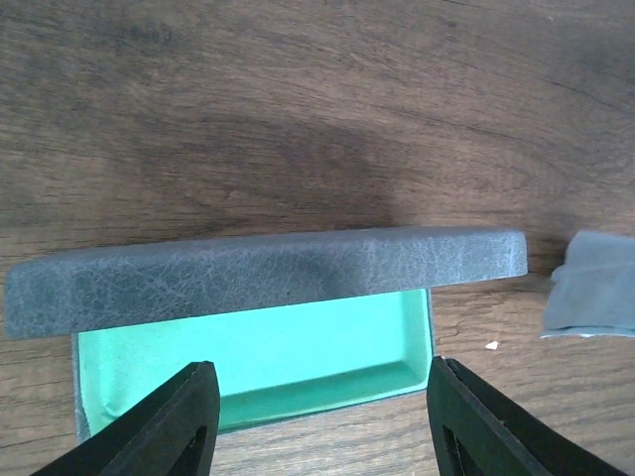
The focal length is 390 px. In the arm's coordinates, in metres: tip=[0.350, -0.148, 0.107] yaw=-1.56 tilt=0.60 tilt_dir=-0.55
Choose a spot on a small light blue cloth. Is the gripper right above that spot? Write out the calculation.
Small light blue cloth: pixel (591, 299)
Spot straight below the gripper: (255, 327)
Error right in the picture ≈ 0.165 m
Error up in the picture ≈ 0.009 m
Picture right, in the arm's axes = (cos(yaw), sin(yaw)) = (cos(-1.56), sin(-1.56)) = (0.011, -1.000)
Picture up, in the arm's axes = (-sin(yaw), cos(yaw)) = (1.000, 0.011)
Move = error right * picture right + error up * picture up = 0.165 * (0.011, -1.000) + 0.009 * (1.000, 0.011) = (0.011, -0.165) m
New position = tip + move = (0.350, -0.148) + (0.011, -0.165) = (0.361, -0.313) m
Distance to move = sqrt(0.011^2 + (-0.165)^2) = 0.165 m
Lined up (within 0.02 m)? 0.165 >= 0.02, so no
